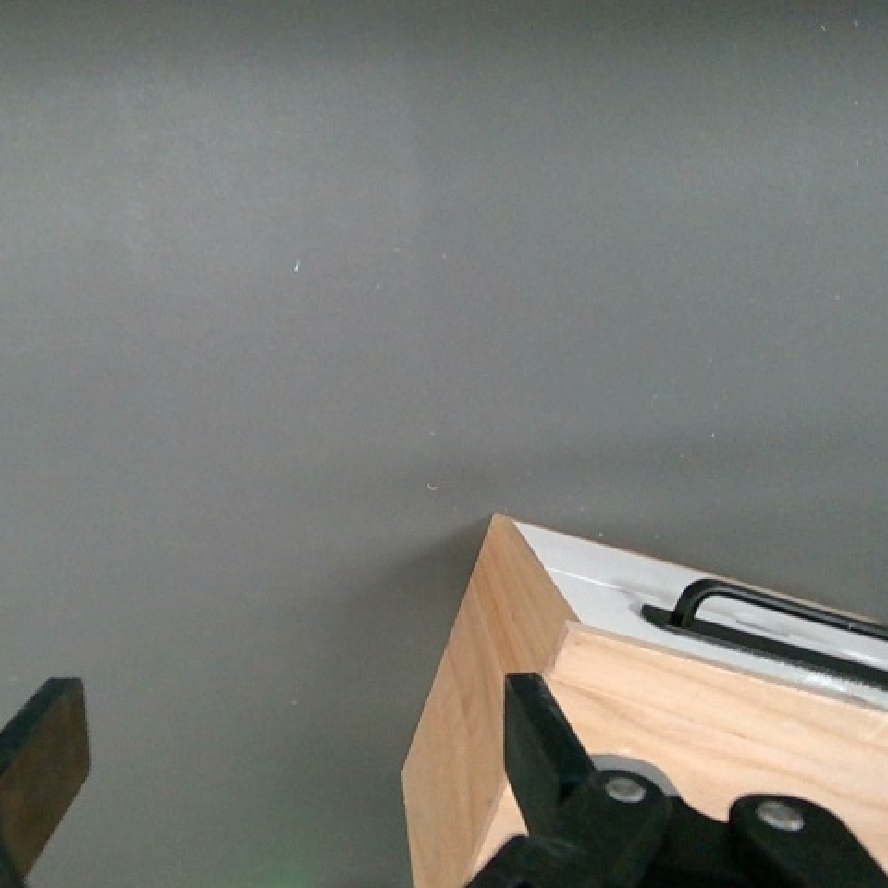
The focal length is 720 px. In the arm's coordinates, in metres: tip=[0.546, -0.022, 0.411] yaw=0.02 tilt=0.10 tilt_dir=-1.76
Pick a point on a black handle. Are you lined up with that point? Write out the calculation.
Black handle: pixel (683, 611)
Spot straight below the gripper: (340, 432)
Error right in the image ≈ 0.210 m
Error up in the image ≈ -0.088 m
Image right, in the arm's axes = (cos(yaw), sin(yaw)) = (cos(0.02), sin(0.02)) = (1.000, 0.020)
Image up, in the arm's axes = (-sin(yaw), cos(yaw)) = (-0.020, 1.000)
Move = error right × image right + error up × image up = 0.210 × (1.000, 0.020) + (-0.088) × (-0.020, 1.000) = (0.212, -0.084) m
New position = tip + move = (0.546, -0.022) + (0.212, -0.084) = (0.758, -0.106) m
Length of the move = √(0.212² + (-0.084)²) = 0.228 m
Lined up (within 0.02 m)? 0.228 ≥ 0.02, so no
